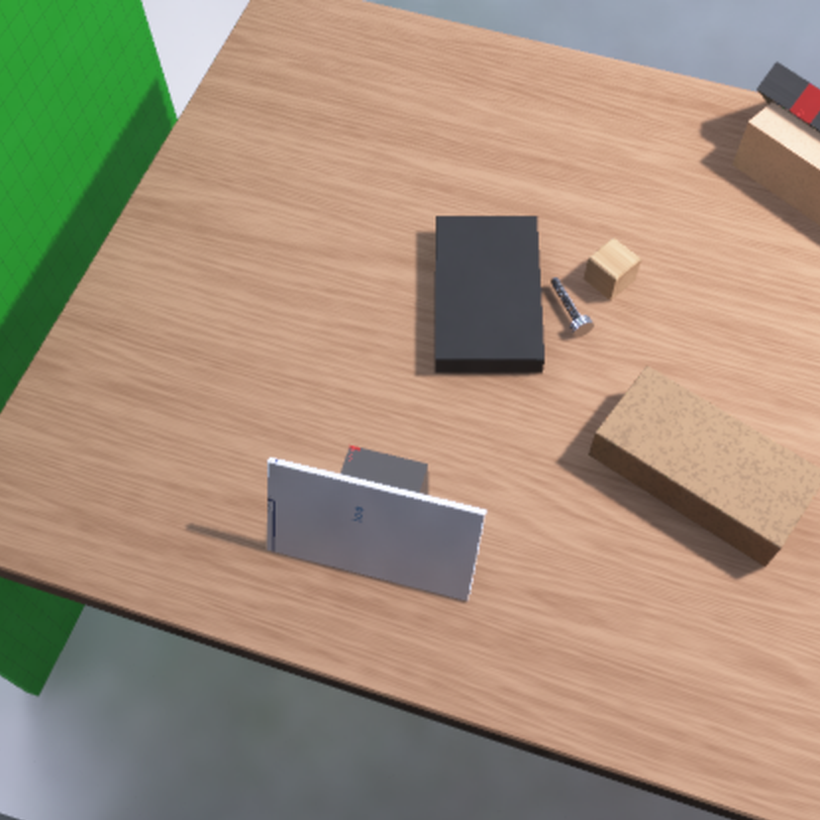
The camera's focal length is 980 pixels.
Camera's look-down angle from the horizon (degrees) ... 60
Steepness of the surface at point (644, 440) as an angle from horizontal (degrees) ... 0
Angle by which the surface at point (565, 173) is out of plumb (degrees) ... 90
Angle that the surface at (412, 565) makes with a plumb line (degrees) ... 26
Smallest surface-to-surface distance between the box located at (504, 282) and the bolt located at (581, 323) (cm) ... 0.9
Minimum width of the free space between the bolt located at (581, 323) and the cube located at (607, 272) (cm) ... 2.3
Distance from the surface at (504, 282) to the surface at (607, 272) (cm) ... 8.6
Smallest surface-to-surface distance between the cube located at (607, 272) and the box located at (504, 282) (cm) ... 4.0
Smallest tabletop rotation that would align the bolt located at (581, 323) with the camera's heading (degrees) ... 21
